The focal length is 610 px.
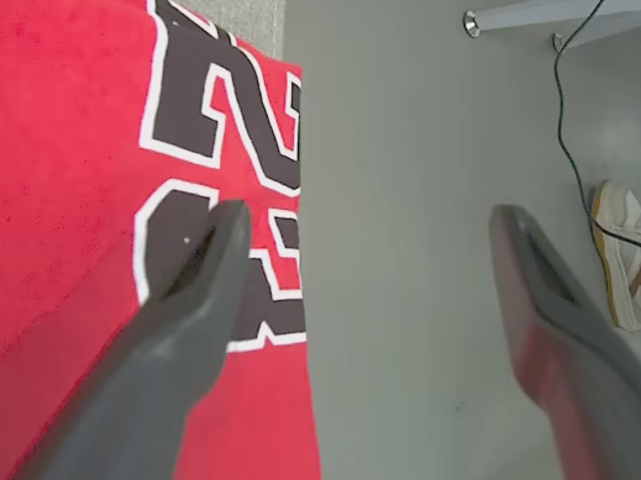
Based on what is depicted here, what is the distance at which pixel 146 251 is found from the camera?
0.150 metres

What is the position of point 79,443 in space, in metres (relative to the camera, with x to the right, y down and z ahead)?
(-0.026, 0.022, 0.069)

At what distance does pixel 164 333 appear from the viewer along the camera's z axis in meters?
0.083

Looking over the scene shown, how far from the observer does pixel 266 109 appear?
0.180m

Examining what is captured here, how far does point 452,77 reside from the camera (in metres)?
0.906

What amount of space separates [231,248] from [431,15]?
2.924 ft

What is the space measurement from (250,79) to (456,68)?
808 mm

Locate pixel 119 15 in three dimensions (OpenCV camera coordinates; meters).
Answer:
(-0.048, -0.054, 0.141)

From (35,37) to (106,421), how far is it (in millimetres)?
93

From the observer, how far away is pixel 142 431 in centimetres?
7.4

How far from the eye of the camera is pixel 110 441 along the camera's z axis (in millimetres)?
70

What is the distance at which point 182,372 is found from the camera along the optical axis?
8.5 cm

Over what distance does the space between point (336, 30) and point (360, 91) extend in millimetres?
88

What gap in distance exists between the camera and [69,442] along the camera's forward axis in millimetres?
69

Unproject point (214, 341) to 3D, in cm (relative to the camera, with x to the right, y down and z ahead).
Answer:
(-1.5, 1.5, 9.2)

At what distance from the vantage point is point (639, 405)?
0.224ft
